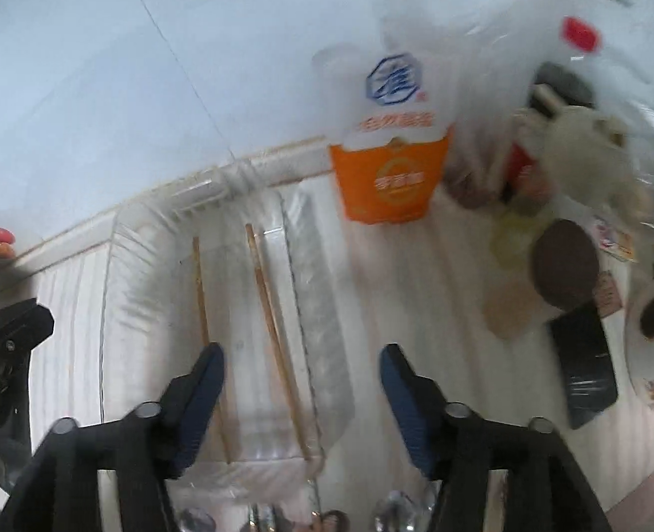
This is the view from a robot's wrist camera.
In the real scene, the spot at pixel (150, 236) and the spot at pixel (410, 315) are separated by 0.339 meters, point to point.
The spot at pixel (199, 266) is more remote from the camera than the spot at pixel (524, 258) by 0.055 meters.
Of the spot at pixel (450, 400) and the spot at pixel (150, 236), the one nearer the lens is the spot at pixel (450, 400).
